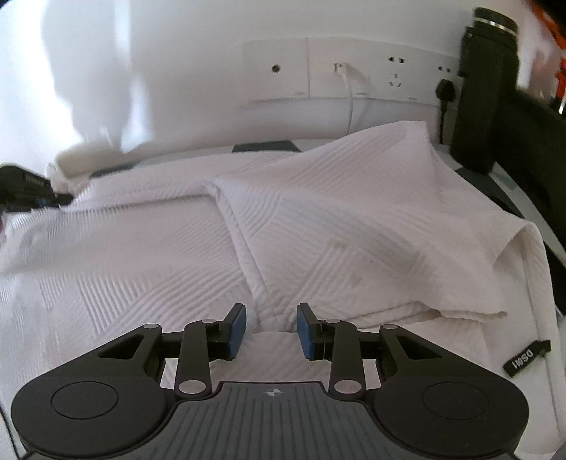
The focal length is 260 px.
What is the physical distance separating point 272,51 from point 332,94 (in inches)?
4.04

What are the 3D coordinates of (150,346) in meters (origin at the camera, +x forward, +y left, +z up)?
(0.073, 0.037, -0.032)

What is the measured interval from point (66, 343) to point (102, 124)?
0.348 m

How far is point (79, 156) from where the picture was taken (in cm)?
37.1

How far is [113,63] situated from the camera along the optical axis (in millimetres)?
268

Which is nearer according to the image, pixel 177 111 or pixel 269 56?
pixel 269 56

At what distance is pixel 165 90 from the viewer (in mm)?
311

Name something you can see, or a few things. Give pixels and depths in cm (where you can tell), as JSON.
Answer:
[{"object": "white cable", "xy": [350, 102]}, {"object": "black tag", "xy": [527, 357]}, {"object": "socket strip", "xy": [340, 70], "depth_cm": 29.0}, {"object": "black bottle", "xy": [485, 85]}, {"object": "garment", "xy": [142, 254], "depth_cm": 22.4}]

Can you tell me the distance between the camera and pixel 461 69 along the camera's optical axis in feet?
0.755

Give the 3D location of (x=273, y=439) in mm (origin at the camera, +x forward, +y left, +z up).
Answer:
(40, -1, -37)

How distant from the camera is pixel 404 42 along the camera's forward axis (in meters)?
0.246

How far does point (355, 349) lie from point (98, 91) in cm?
46.1

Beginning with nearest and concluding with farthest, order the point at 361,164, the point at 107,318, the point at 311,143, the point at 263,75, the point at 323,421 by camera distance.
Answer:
the point at 323,421 < the point at 107,318 < the point at 361,164 < the point at 263,75 < the point at 311,143

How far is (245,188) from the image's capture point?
9.77 inches

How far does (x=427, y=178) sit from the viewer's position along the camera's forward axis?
0.241 meters

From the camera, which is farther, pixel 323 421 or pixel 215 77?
pixel 215 77

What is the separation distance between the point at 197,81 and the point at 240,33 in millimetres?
92

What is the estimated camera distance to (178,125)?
35.1cm
